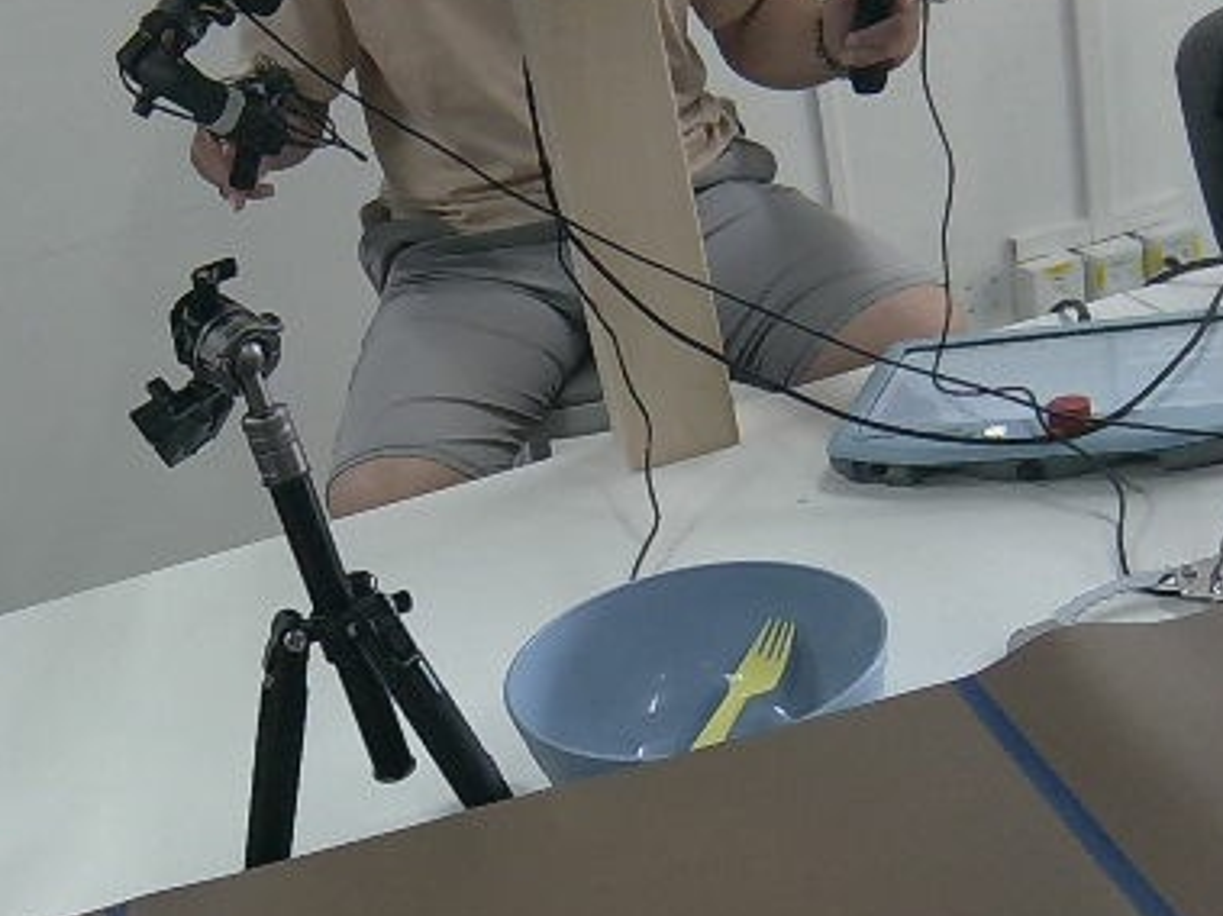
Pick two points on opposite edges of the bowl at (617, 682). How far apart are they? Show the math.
True size ≈ 19.4 cm
Opposite edges: (506, 704), (882, 610)
Apparent size = √((882 - 506)² + (704 - 610)²) = 388 px
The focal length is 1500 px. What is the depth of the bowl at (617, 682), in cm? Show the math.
Depth = focal length · true size / apparent size = 1500 · 19.4 / 388 = 75.0 cm
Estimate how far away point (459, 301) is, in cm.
150.6
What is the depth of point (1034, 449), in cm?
101.2
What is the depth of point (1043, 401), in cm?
106.6
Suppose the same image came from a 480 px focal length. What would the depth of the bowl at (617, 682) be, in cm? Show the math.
Depth = focal length · true size / apparent size = 480 · 19.4 / 388 = 24.0 cm
